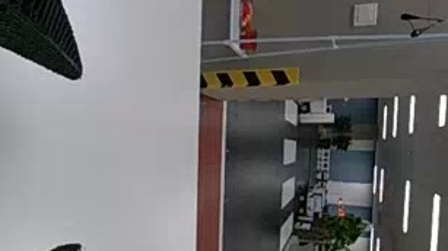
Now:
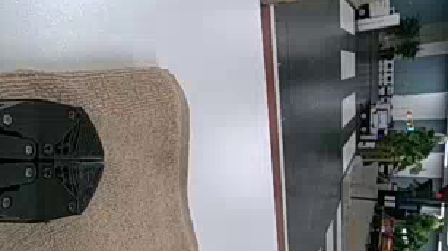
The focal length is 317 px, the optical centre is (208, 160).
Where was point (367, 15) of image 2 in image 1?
[308, 110]
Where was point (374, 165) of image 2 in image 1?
[308, 246]
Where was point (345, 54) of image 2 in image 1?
[287, 143]
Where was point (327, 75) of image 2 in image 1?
[270, 158]
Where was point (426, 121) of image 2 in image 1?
[355, 208]
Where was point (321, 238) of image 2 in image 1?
out of view
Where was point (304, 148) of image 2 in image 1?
[244, 227]
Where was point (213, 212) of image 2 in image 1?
out of view
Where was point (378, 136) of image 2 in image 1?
[314, 218]
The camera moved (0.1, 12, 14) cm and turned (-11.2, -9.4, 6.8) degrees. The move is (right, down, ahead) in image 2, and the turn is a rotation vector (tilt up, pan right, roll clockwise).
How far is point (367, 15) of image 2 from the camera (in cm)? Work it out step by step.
Match in image 1: (308, 110)
Lens distortion: small
Corrected for the turn = (308, 110) rotated by (11.2, 9.4, -6.8) degrees = (365, 21)
Parallax in y = 21 - 15 = 6 px, too small to triangulate
Estimated depth ≈ 778.0 cm
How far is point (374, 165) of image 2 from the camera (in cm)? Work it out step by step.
Match in image 1: (308, 246)
Lens distortion: small
Corrected for the turn = (308, 246) rotated by (11.2, 9.4, -6.8) degrees = (371, 170)
Parallax in y = 170 - 165 = 5 px, too small to triangulate
Estimated depth ≈ 930.5 cm
